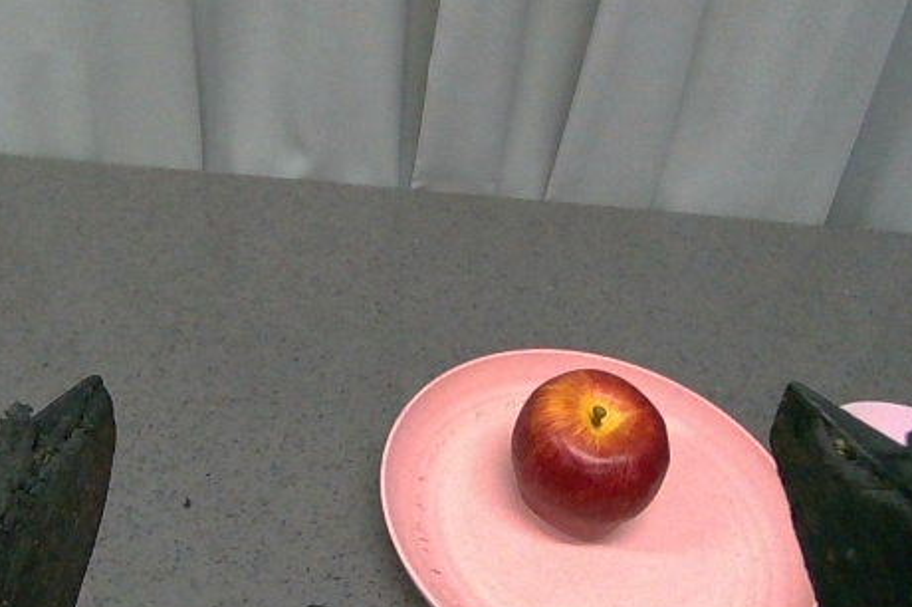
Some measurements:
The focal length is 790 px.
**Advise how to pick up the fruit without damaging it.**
Grip its sides gently

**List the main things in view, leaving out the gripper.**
Apple, pink plate, grey table, pale curtain, partial pink object

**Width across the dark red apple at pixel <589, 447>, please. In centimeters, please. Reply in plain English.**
The dark red apple at pixel <589, 447> is approximately 7.8 cm in width.

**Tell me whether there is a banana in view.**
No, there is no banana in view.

